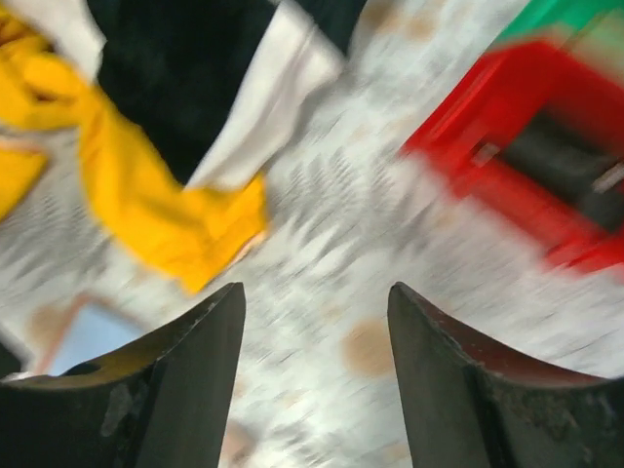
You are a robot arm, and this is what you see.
The point at [418, 106] is at a depth of 38 centimeters.
The range from the camera to the point at [614, 187] is 32 centimeters.
From where the picture was taken, the point at [91, 164] is about 38 centimeters away.
The point at [278, 409] has a depth from the camera of 33 centimeters.
Along the camera's viewing axis, the point at [347, 356] is 34 centimeters out.
Measured in 3D, the distance from the point at [91, 164] to the point at [278, 409] is 27 centimeters.
Looking through the camera, the point at [104, 253] is about 39 centimeters away.
